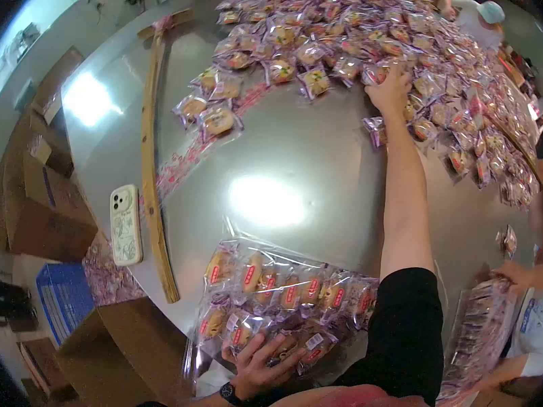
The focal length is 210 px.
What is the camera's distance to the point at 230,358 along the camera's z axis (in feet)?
0.848

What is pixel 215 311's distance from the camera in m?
0.270

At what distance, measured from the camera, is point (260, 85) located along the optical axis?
17.41 inches

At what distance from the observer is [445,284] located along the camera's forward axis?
0.311 m

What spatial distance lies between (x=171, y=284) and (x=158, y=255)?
58 mm

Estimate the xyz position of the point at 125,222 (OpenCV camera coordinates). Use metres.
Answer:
(-0.304, 0.040, 0.356)

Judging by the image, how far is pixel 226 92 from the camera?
1.328 feet

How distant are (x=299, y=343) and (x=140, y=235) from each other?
35.8 centimetres

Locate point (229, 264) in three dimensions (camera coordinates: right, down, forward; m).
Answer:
(-0.062, 0.089, 0.293)

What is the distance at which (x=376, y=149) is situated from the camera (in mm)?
378

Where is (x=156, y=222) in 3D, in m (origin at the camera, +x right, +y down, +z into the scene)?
(-0.214, 0.036, 0.345)

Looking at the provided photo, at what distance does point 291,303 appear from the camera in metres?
0.273

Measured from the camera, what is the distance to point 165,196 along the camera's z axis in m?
0.378

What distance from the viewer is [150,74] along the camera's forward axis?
411 millimetres
